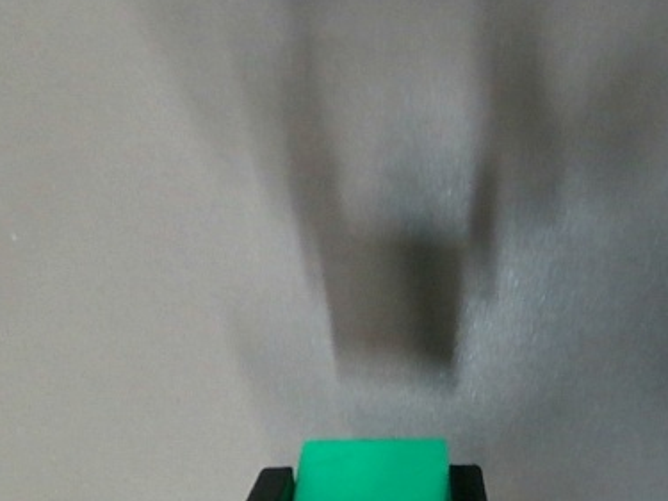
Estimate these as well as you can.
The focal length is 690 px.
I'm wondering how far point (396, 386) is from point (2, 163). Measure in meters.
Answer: about 0.122 m
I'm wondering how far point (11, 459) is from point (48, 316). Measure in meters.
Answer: about 0.069 m
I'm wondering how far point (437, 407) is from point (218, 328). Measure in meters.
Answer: about 0.068 m
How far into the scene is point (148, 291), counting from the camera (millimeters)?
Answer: about 202 mm
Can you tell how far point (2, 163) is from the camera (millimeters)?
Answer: about 190 mm
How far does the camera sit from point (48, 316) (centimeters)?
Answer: about 21.4 cm
